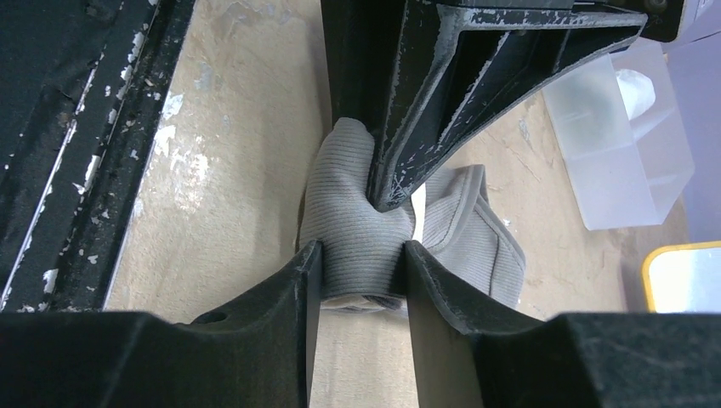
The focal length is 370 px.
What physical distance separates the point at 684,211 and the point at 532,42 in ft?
2.005

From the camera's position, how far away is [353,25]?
135 mm

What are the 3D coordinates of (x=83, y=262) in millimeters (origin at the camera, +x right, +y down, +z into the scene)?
(-92, 17, 119)

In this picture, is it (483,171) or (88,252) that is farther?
(483,171)

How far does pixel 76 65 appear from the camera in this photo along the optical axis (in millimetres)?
123

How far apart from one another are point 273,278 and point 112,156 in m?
0.078

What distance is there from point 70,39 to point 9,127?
0.118 feet

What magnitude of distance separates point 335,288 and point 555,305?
22.8 centimetres

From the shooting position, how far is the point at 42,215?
0.113 m

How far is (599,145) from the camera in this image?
1.020 feet

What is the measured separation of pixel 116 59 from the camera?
0.429 feet

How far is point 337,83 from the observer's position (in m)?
0.147

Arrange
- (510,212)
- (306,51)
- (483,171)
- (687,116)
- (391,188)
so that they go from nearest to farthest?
(391,188) → (306,51) → (483,171) → (510,212) → (687,116)

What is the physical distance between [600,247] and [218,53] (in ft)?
1.212

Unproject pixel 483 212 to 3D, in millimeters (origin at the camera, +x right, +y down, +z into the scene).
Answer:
(66, 1, 211)

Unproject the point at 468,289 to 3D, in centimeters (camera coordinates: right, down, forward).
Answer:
(2.5, 2.0, 9.3)

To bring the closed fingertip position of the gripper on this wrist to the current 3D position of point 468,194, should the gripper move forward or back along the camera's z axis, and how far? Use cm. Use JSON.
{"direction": "forward", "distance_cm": 5.4}

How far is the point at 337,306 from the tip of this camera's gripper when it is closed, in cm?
2.7

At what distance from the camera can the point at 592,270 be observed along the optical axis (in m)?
0.339

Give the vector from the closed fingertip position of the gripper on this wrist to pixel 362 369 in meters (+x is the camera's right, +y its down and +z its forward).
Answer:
(-0.001, 0.061, 0.028)

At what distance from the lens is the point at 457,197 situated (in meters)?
0.201

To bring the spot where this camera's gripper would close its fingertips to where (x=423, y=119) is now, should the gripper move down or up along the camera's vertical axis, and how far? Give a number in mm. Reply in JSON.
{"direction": "up", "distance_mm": 46}

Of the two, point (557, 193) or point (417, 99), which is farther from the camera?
point (557, 193)

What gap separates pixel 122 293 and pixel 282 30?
0.135 metres

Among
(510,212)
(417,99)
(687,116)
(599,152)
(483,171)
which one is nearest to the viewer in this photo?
(417,99)

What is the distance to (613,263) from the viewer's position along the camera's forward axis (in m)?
0.372

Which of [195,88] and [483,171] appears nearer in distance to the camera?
[195,88]
